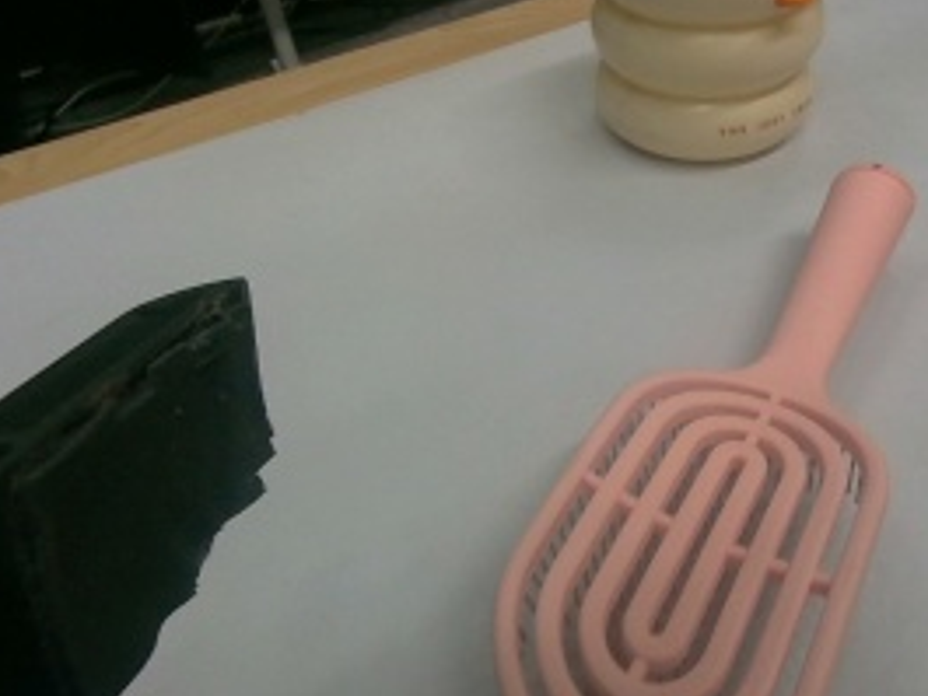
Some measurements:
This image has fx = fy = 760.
open gripper how much for the pink handle near (x=870, y=197)? Approximately 2.2 centimetres.
